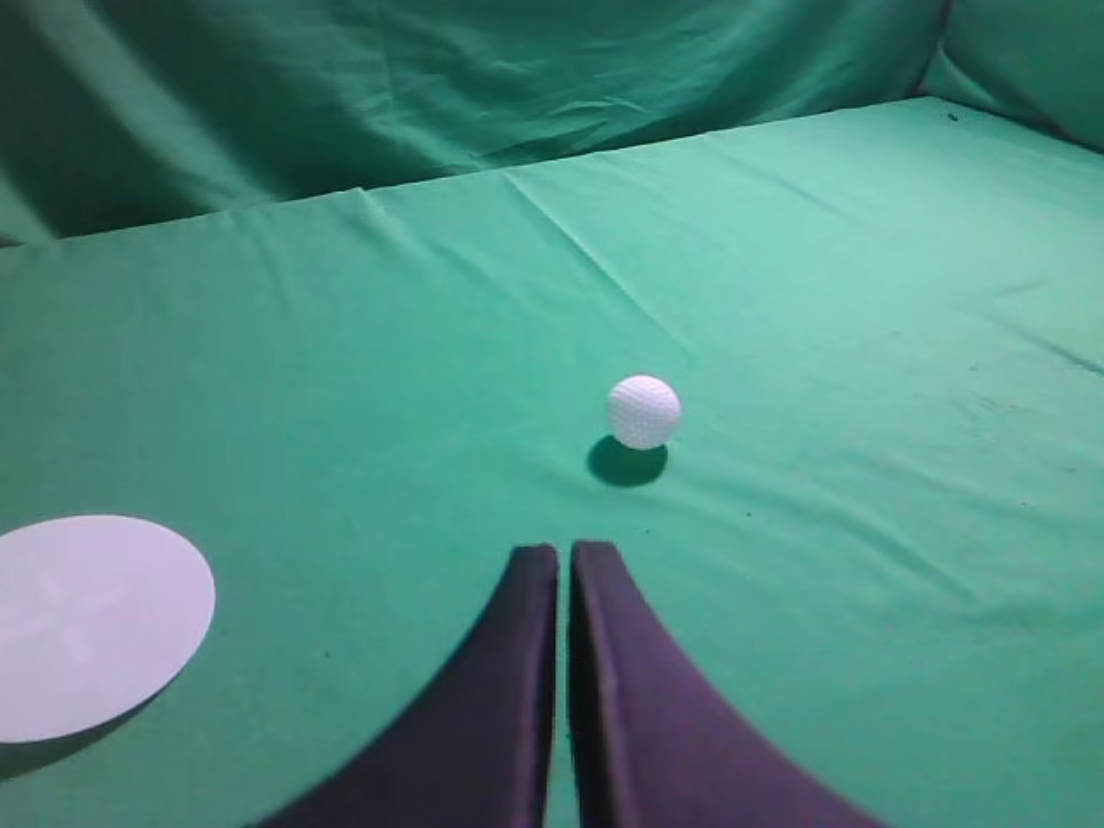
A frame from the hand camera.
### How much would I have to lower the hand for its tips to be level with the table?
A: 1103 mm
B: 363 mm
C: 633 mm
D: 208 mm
D

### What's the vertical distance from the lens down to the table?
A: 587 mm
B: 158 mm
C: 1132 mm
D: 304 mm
D

